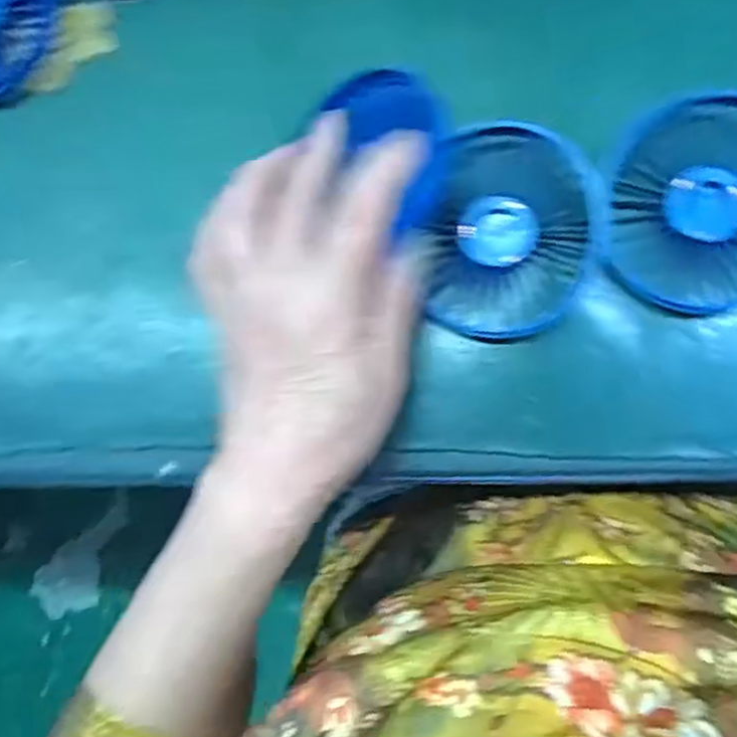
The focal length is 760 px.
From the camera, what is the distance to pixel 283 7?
14.67 inches

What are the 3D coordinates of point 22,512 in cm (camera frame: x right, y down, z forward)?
(-50.3, 21.3, 115.0)

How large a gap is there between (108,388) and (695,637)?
271 millimetres

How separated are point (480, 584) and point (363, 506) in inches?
9.66

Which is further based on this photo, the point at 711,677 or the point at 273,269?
the point at 273,269

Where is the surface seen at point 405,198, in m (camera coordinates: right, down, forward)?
(0.015, -0.064, 0.289)

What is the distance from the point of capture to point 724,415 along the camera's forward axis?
320mm

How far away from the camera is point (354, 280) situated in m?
0.284

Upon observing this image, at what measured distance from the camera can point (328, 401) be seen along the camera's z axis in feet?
0.955

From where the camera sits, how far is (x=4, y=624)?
3.743 feet

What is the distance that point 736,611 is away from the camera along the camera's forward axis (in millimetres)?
235

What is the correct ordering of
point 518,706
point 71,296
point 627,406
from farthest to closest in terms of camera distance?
point 71,296
point 627,406
point 518,706

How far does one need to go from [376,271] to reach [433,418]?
0.273 ft

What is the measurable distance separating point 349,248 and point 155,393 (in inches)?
5.25

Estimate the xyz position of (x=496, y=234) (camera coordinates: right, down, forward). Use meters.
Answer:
(0.056, -0.057, 0.324)

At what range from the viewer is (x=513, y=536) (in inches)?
13.92

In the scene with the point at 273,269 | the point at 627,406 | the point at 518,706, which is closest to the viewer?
the point at 518,706

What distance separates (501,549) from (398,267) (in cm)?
14.4

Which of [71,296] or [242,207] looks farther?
[71,296]

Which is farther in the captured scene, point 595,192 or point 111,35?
point 111,35

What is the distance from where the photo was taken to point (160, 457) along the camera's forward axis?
0.360m

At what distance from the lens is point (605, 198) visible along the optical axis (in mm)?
314

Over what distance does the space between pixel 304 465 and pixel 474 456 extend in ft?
0.285
